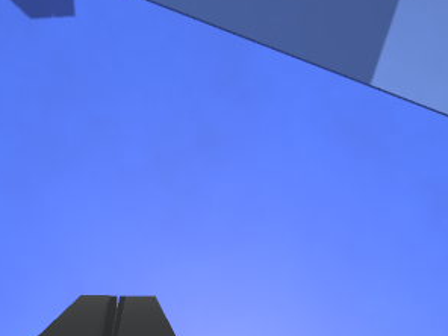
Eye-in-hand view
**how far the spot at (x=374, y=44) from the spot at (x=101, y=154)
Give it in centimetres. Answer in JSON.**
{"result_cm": 88.2}

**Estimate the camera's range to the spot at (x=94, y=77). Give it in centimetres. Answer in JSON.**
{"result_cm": 17.5}

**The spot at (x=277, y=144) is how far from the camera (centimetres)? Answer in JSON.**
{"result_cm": 19.7}

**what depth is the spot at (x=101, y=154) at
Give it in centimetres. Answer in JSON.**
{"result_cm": 17.7}

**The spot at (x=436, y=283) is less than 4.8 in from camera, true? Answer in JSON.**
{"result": false}

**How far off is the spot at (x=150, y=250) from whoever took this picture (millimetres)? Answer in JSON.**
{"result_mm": 183}

